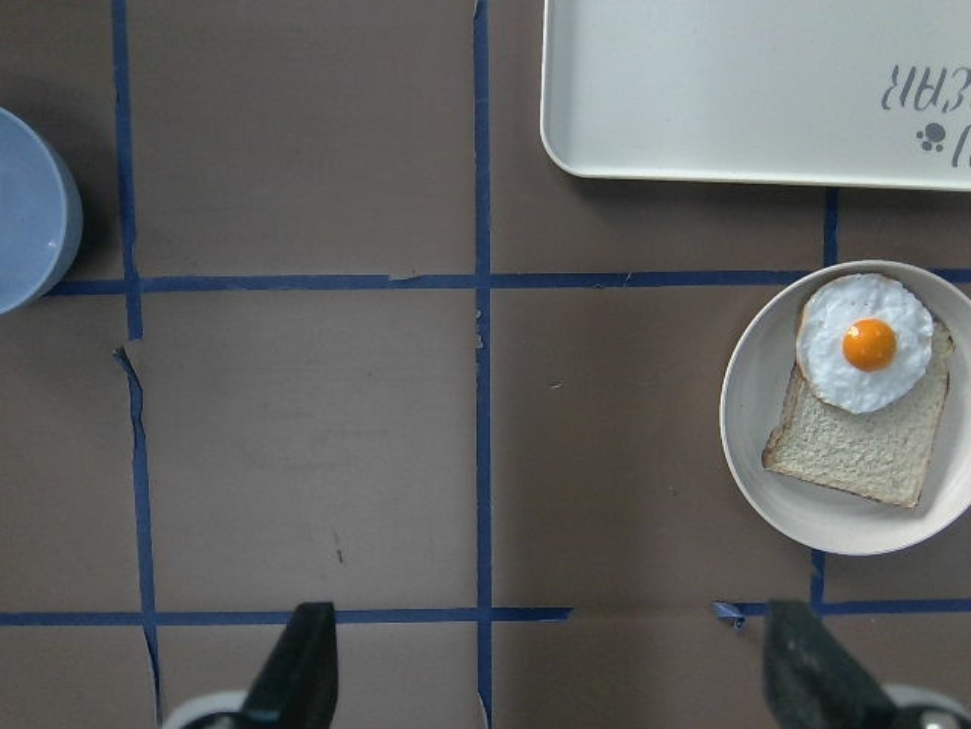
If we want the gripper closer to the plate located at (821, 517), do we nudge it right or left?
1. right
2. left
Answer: 1
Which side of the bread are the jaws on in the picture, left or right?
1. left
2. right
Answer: 1
